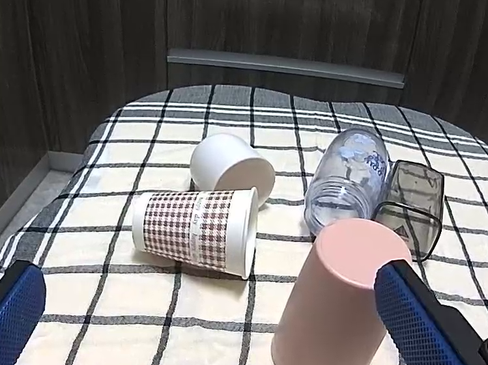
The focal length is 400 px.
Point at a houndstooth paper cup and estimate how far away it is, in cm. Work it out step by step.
Position in the image: (198, 229)
Opposite edges: (195, 192), (195, 266)
Size in pixels = 266 - 192 = 74 px
True size ≈ 5.8 cm
Depth = focal length · true size / size in pixels = 400 · 5.8 / 74 = 31.4 cm
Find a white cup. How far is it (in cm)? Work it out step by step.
Position in the image: (223, 162)
Opposite edges: (192, 156), (275, 177)
Size in pixels = √((275 - 192)² + (177 - 156)²) = 86 px
True size ≈ 8.1 cm
Depth = focal length · true size / size in pixels = 400 · 8.1 / 86 = 37.7 cm
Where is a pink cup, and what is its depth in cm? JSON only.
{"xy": [328, 338], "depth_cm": 20.2}
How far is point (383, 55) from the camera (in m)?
0.88
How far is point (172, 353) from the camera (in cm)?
25.6
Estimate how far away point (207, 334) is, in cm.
27.2
